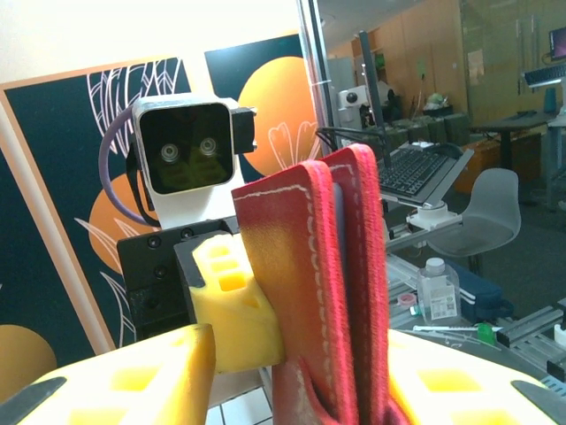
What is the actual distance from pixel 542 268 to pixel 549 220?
2.796 feet

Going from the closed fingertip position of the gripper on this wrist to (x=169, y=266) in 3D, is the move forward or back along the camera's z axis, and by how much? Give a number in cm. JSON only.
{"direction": "forward", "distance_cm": 8.2}

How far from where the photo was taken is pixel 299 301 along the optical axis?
0.254 ft

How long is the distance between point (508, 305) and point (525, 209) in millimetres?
2982

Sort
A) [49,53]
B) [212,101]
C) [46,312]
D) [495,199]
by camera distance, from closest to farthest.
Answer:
[212,101]
[49,53]
[46,312]
[495,199]

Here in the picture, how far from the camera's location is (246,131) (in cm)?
18.1

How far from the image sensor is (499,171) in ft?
4.88

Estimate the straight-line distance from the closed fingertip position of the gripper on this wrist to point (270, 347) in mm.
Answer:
6

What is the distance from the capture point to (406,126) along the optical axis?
390.1 cm

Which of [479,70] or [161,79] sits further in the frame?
[479,70]

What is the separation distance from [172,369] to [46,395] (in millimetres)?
21

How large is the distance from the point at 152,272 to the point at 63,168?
23.43 inches

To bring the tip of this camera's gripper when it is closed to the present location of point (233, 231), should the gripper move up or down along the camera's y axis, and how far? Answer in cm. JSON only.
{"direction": "up", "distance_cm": 2.6}

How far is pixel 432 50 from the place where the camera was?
12.772ft

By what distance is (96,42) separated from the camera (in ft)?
2.04

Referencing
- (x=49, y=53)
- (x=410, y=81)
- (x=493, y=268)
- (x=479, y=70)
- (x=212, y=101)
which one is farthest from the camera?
(x=410, y=81)

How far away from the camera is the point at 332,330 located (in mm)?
64

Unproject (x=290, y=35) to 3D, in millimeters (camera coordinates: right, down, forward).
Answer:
(19, -370, 721)

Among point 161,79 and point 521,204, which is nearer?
point 161,79

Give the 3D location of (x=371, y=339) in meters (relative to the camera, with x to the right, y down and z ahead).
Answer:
(0.016, 0.023, 0.063)

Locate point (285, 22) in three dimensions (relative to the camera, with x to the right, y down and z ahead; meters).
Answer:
(0.008, -0.393, 0.712)

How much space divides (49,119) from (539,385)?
0.75m

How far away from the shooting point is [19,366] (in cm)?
69.9

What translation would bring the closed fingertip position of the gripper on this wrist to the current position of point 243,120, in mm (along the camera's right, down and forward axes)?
(-20, -82, 84)

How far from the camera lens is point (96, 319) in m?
0.72

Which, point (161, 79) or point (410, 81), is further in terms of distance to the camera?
point (410, 81)
